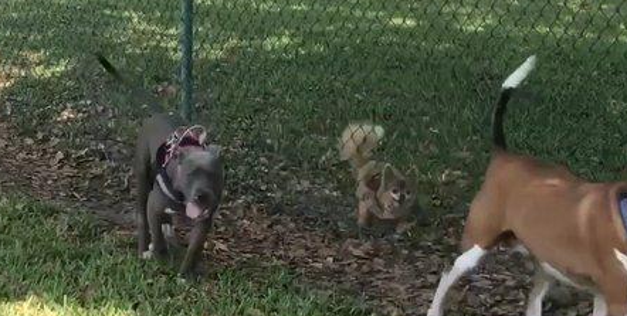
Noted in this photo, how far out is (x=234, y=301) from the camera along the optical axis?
4.29 meters

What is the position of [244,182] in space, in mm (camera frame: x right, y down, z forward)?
(-379, 133, 6053)

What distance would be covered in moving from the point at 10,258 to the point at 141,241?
0.58 metres

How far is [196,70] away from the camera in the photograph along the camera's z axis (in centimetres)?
876

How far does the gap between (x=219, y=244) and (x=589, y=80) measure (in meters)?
4.10

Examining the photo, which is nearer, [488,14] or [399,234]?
[399,234]

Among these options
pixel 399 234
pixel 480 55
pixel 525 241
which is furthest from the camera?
pixel 480 55

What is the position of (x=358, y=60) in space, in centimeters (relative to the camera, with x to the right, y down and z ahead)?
(37, -80, 901)

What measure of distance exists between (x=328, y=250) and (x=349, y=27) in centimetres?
571

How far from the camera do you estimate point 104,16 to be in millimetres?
11396

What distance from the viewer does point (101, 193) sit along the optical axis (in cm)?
595

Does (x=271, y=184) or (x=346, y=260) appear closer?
(x=346, y=260)

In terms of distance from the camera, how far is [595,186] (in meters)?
3.78

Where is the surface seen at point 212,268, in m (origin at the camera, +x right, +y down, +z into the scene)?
(-0.44, 0.48, 4.75)

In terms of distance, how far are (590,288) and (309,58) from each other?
5499 millimetres

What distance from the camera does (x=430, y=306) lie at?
439cm

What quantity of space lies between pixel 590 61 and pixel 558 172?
16.8 ft

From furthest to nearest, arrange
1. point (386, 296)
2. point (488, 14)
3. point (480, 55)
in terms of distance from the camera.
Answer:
point (488, 14) → point (480, 55) → point (386, 296)

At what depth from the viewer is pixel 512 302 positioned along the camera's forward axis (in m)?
4.50

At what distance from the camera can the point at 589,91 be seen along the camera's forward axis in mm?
7846

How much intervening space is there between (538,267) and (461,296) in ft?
1.86

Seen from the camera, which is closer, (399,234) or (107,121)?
(399,234)

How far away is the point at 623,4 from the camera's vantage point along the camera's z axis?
1221 centimetres
